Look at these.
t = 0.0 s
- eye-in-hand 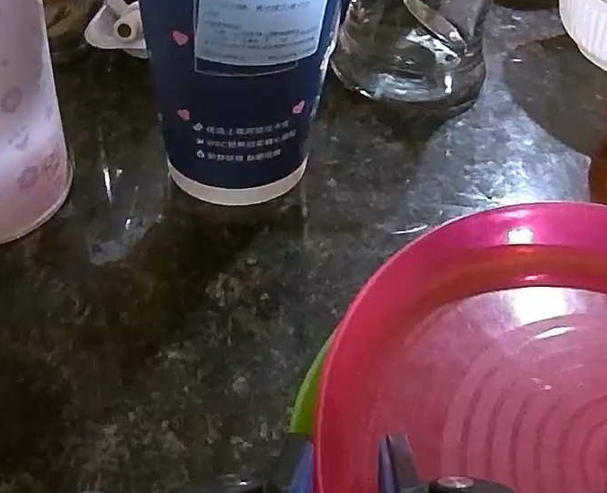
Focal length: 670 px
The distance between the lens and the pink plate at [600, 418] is 18.3 centimetres.
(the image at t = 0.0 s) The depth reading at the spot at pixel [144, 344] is 22.8 centimetres.
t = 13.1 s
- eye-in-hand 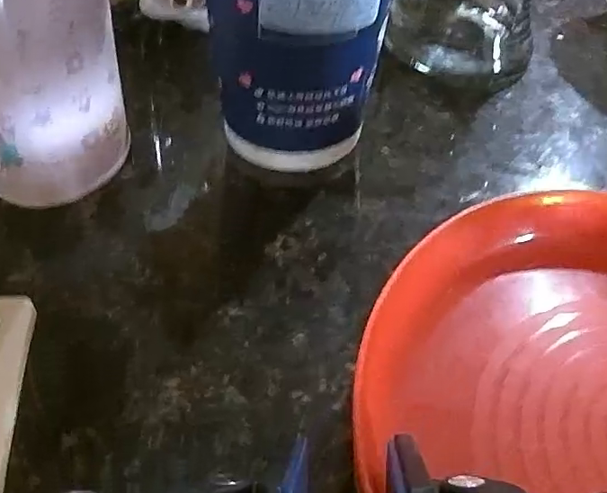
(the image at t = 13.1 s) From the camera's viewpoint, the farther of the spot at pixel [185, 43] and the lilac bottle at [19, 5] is the spot at pixel [185, 43].
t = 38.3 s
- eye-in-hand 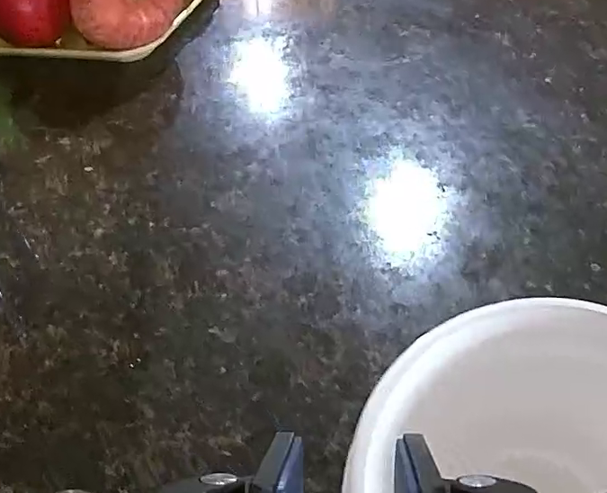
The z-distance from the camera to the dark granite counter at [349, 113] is 42.2 centimetres.
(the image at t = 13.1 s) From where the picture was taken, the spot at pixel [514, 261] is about 22.2 centimetres away.
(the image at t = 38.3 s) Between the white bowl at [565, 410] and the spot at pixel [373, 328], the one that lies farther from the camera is the spot at pixel [373, 328].
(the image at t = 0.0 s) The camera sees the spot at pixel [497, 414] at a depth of 18.4 centimetres.
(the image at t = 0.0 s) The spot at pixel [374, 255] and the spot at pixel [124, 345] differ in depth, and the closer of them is the spot at pixel [124, 345].
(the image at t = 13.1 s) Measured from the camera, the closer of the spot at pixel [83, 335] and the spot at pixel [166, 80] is the spot at pixel [83, 335].
